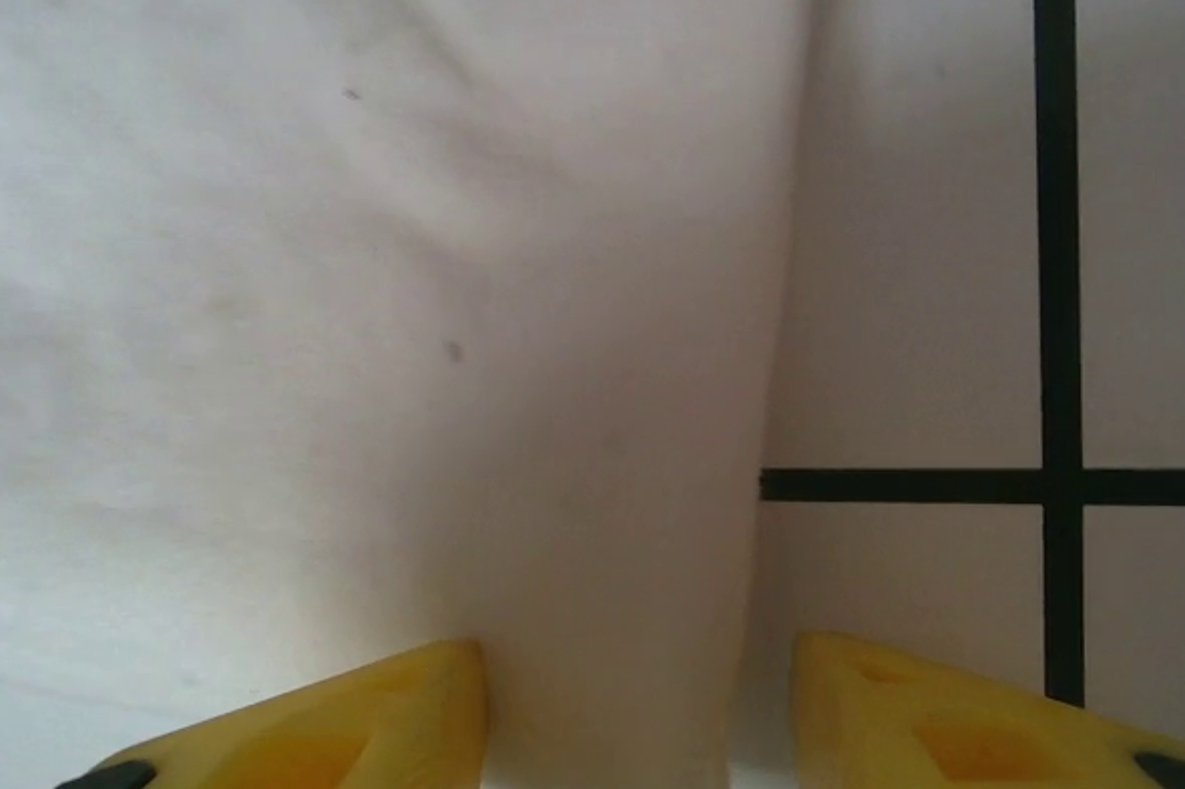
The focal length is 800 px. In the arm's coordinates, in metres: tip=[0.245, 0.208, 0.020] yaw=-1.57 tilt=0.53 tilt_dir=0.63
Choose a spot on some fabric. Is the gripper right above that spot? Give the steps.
Fabric: pixel (384, 199)
Where the gripper would land: (646, 666)
Offset right in the picture ≈ -0.033 m
Offset up in the picture ≈ 0.059 m
Picture right, in the arm's axes = (cos(yaw), sin(yaw)) = (cos(-1.57), sin(-1.57)) = (0.001, -1.000)
Picture up, in the arm's axes = (-sin(yaw), cos(yaw)) = (1.000, 0.001)
Move = offset right × picture right + offset up × picture up = -0.033 × (0.001, -1.000) + 0.059 × (1.000, 0.001) = (0.059, 0.033) m
New position = tip + move = (0.245, 0.208) + (0.059, 0.033) = (0.304, 0.241) m
Length of the move = √(0.059² + 0.033²) = 0.068 m
Lined up (within 0.02 m)? 0.068 ≥ 0.02, so no
